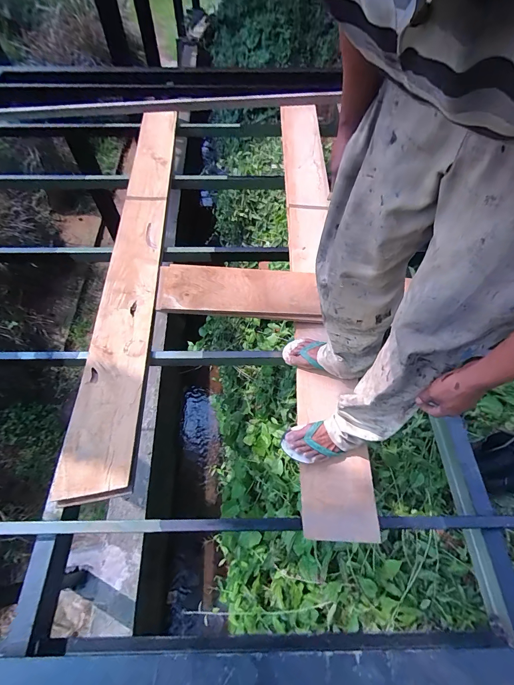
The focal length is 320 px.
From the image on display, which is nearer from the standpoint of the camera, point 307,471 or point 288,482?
point 307,471

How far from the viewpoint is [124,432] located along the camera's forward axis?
35.71 inches

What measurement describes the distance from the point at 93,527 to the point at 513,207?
105.2 centimetres

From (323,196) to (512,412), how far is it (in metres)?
1.228

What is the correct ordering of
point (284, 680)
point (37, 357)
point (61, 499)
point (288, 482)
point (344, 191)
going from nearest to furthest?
1. point (344, 191)
2. point (284, 680)
3. point (61, 499)
4. point (37, 357)
5. point (288, 482)

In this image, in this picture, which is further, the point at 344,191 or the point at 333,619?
the point at 333,619

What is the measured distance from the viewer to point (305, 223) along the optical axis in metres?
1.395

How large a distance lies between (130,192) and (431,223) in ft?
4.762

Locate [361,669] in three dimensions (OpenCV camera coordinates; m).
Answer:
(0.226, 0.709, 0.694)

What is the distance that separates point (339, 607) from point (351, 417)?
72.1cm

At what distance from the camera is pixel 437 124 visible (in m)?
0.422

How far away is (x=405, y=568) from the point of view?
1.019 m

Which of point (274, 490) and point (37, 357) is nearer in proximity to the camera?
point (37, 357)

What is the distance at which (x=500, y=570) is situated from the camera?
2.779 ft

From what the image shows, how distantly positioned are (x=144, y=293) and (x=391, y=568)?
4.109 ft

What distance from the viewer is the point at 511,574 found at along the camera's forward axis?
0.843 meters

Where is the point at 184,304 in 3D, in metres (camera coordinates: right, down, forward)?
(-0.226, -0.119, 0.999)

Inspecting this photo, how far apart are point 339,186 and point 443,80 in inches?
17.51

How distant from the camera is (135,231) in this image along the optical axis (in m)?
1.367

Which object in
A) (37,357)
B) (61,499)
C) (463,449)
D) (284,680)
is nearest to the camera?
(284,680)

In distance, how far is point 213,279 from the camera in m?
1.071

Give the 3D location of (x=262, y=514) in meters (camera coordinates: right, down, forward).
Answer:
(0.022, 0.717, 1.330)

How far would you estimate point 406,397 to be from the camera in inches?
25.06
